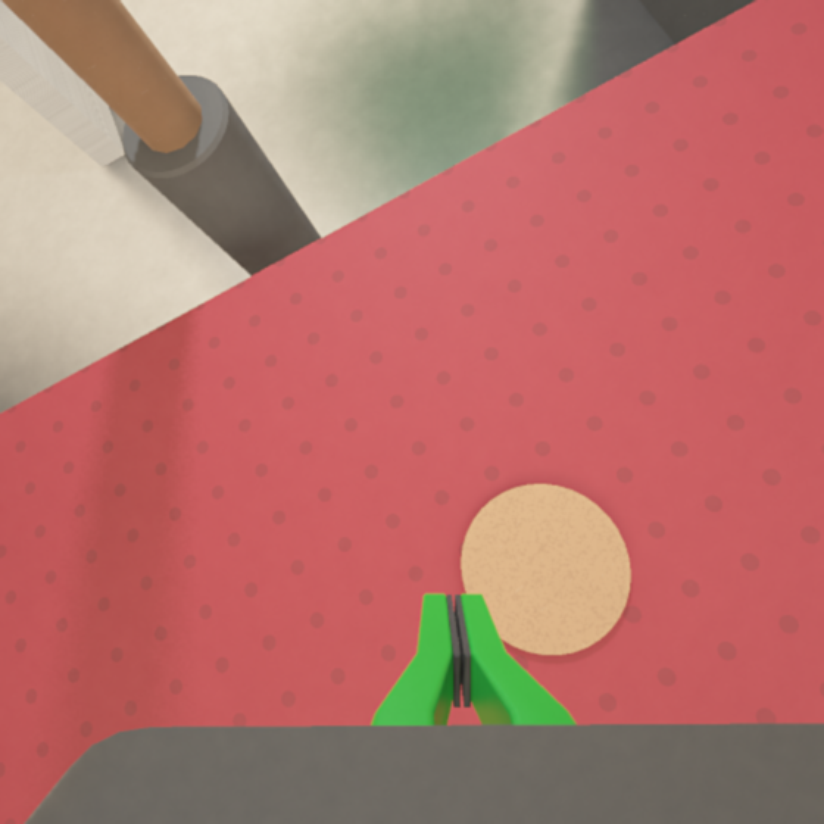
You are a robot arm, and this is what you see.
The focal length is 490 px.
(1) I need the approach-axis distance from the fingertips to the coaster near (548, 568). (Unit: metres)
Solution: 0.128
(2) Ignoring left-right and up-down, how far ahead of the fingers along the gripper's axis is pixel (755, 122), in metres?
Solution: 0.198
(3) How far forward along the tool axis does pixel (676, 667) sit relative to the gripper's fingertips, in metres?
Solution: 0.104
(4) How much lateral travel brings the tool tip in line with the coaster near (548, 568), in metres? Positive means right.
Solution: +0.063
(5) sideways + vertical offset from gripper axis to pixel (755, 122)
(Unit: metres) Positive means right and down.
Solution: +0.201, -0.212
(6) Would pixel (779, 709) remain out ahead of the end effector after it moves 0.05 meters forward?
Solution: yes
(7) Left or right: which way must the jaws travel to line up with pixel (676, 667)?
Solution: right
